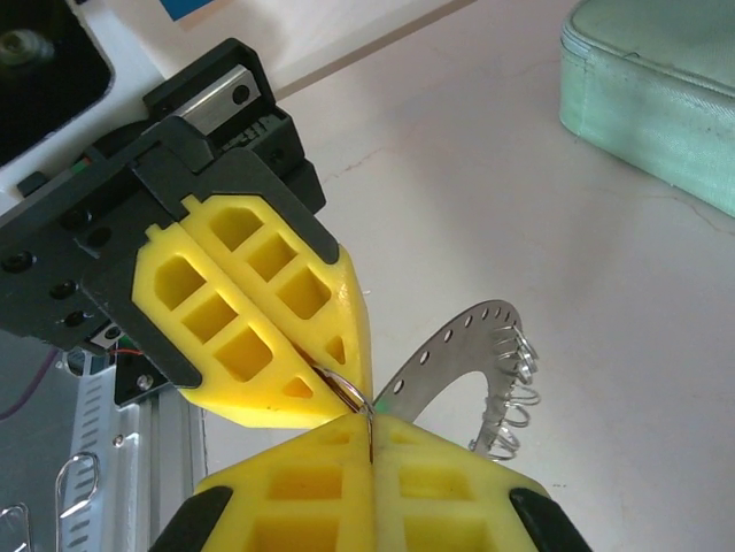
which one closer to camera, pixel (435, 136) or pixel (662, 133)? Pixel (662, 133).
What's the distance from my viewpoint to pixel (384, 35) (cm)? 63.8cm.
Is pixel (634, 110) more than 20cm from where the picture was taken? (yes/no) Yes.
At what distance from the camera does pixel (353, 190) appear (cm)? 46.2cm.
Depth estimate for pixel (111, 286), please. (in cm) 10.3cm.
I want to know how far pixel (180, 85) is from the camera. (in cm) 12.6cm.
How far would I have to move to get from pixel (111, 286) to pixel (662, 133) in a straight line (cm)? 35.9cm.
